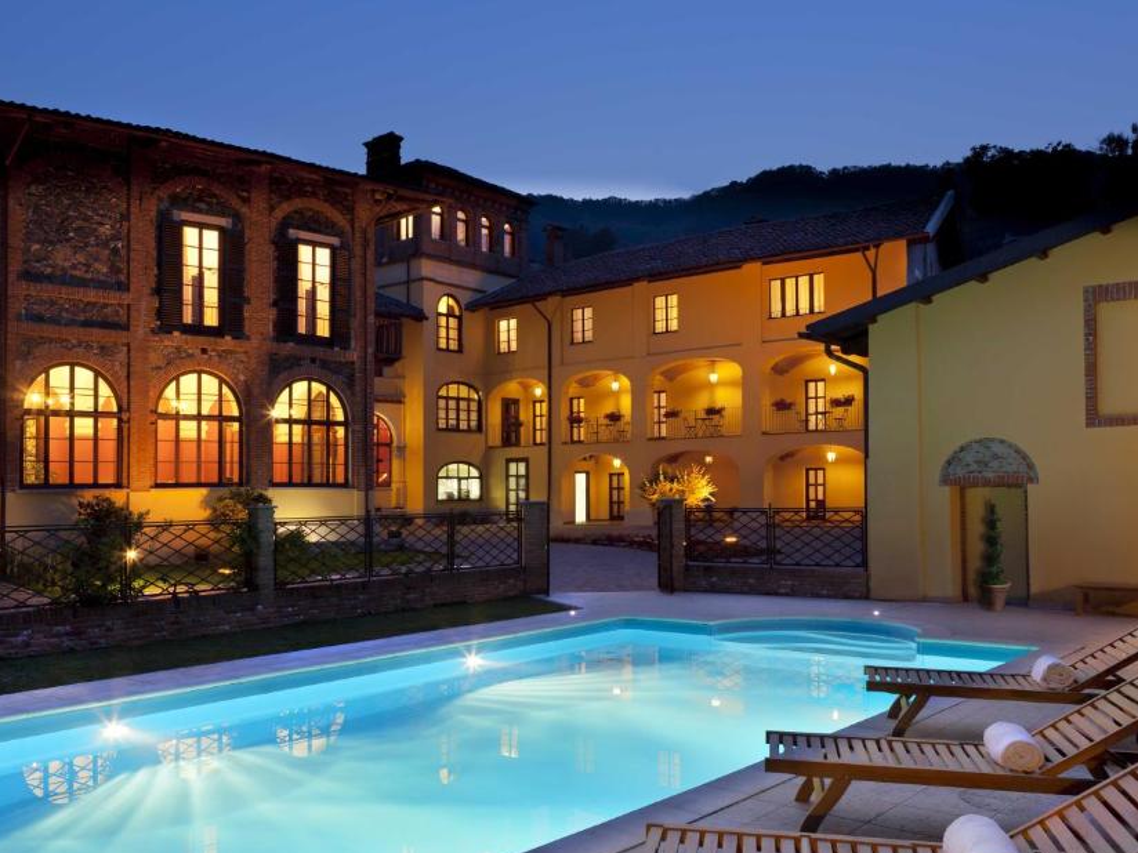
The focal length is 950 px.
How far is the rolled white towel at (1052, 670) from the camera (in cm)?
671.1
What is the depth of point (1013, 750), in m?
4.621
